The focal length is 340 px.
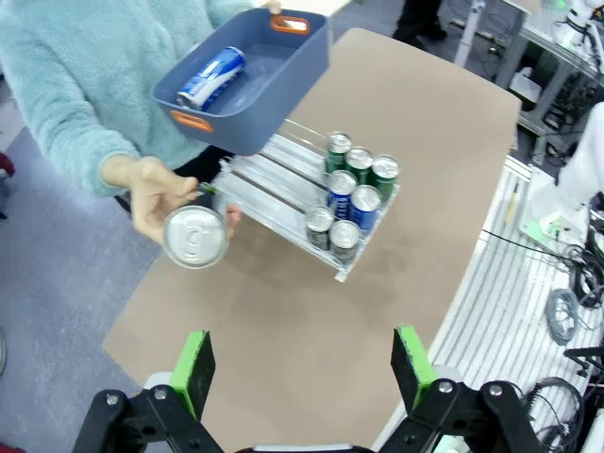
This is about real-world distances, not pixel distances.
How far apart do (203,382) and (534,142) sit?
7.871 ft

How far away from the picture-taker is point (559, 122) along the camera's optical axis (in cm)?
162.7

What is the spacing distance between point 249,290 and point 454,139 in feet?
2.041

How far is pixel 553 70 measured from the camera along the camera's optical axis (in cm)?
161.7

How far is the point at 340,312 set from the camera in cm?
65.8

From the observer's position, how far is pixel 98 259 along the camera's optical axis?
1714 millimetres

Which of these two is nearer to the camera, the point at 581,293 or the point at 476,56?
the point at 581,293

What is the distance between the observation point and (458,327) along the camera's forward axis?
2.476 feet

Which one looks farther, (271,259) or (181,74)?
(271,259)

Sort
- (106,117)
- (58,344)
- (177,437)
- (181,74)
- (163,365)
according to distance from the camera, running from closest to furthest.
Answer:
(177,437) → (181,74) → (106,117) → (163,365) → (58,344)

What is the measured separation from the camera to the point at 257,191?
76.4 cm

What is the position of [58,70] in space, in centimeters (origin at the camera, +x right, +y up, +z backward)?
(-43.6, 28.3, -44.4)

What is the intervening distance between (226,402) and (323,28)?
707 mm

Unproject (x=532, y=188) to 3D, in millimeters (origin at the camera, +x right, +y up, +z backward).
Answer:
(693, 125, -862)

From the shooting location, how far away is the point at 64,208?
1.868m

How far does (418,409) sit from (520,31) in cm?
186.9

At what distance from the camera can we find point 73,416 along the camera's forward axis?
1361mm

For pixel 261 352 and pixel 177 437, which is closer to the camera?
pixel 177 437

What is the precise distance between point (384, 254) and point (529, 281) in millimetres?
461

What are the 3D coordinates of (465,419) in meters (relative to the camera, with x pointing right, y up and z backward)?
(0.050, -0.059, -0.086)

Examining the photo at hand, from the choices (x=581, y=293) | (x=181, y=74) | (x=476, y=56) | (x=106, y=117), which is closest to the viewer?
(x=181, y=74)

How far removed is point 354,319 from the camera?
0.651m

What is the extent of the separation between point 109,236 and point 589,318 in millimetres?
2237
